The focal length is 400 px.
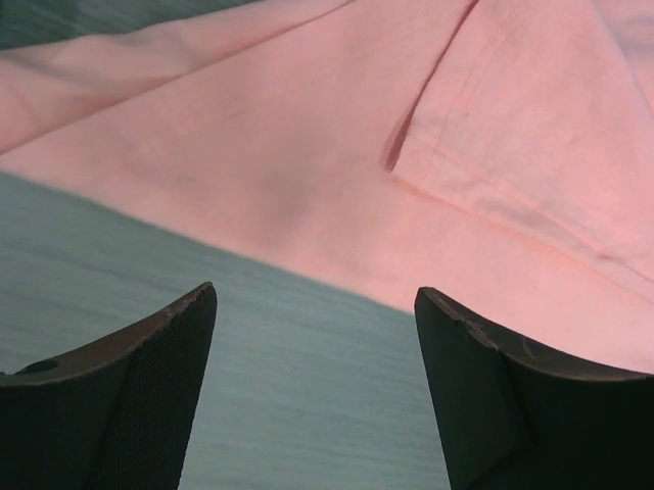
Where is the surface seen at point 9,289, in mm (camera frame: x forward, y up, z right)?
(203, -22, -163)

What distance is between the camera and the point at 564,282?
280 mm

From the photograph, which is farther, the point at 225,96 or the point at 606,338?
the point at 606,338

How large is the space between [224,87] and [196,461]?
0.758 ft

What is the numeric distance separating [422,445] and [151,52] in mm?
306

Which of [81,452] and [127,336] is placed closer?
[81,452]

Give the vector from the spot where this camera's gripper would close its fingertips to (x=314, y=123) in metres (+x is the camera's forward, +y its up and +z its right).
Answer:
(0.063, 0.084, -0.004)

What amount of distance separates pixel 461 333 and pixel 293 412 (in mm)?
191

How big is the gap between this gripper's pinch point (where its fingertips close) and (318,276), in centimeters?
8.9

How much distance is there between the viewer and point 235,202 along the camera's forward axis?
21.5 centimetres

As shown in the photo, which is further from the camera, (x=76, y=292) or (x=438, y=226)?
(x=438, y=226)

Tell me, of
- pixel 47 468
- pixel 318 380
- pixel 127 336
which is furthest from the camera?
pixel 318 380

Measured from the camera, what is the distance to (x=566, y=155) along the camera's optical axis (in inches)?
9.84

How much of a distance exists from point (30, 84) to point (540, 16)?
10.31 inches

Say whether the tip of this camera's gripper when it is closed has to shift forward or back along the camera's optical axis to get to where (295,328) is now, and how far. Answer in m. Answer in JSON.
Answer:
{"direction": "forward", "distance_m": 0.096}

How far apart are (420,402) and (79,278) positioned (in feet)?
0.758

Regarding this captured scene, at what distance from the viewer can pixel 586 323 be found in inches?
11.66

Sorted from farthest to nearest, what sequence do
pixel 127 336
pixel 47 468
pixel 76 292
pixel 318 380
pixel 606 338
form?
pixel 606 338 → pixel 318 380 → pixel 76 292 → pixel 127 336 → pixel 47 468

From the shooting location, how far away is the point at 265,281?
0.232 m

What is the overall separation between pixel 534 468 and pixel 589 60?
0.821ft

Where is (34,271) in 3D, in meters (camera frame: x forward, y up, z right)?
(0.203, -0.012, -0.151)

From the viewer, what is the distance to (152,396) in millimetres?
92

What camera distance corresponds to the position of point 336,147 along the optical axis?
0.218 metres

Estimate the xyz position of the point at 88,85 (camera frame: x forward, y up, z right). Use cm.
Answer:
(18.5, 7.6, -11.2)

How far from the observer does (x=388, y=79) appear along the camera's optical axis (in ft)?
0.701

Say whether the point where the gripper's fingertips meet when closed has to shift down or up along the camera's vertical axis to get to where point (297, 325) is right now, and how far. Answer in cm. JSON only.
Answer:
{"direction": "down", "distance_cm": 2.9}

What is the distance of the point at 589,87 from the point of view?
239mm
